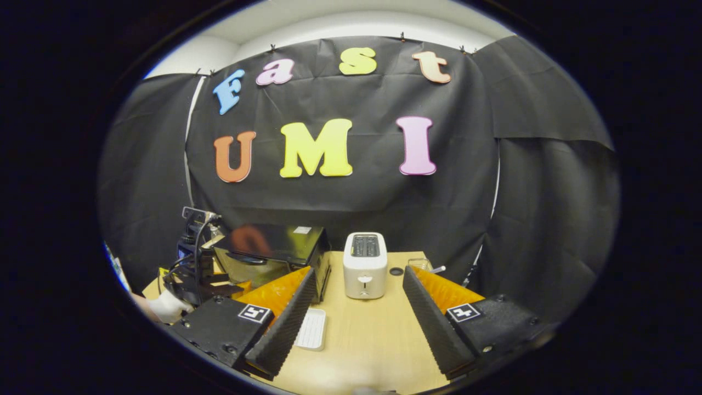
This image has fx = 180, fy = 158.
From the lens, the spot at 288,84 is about six hundred seventy-eight millimetres away.
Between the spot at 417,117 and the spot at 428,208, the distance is four hundred seventy-eight millimetres.
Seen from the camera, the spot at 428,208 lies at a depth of seven hundred sixty-one millimetres.
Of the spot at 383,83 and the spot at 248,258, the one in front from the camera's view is the spot at 248,258.
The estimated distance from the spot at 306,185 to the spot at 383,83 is six hundred seventy-one millimetres.
